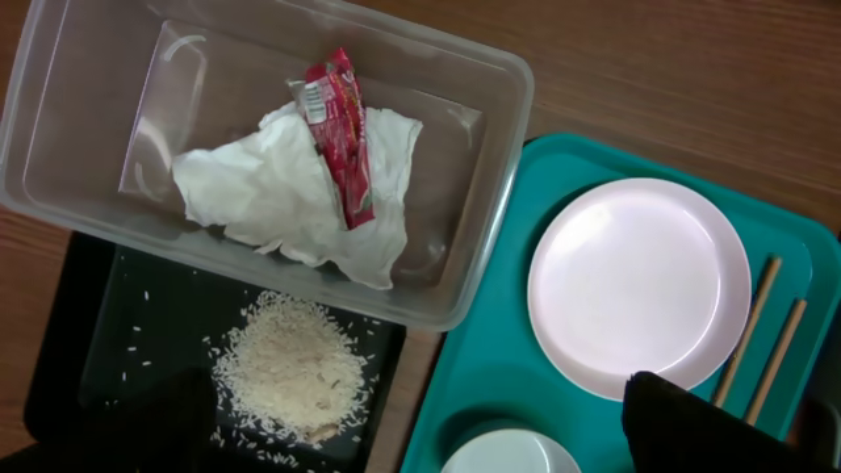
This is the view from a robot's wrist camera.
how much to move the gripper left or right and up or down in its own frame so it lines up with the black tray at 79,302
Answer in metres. 0.285 m to the left, 0.131 m down
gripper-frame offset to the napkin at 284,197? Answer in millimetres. 112 mm to the left, 51 mm down, 255 mm forward
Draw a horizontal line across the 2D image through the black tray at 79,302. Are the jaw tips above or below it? Below
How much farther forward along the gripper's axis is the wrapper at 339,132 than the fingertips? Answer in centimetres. 27.5 cm
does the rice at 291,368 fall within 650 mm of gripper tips Yes
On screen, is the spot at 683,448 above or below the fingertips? Below
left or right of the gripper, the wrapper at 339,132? Left
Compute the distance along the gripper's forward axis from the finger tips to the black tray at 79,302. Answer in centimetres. 22.0 cm
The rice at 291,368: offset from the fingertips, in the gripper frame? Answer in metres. 0.113 m to the left, 0.189 m down, 0.207 m forward
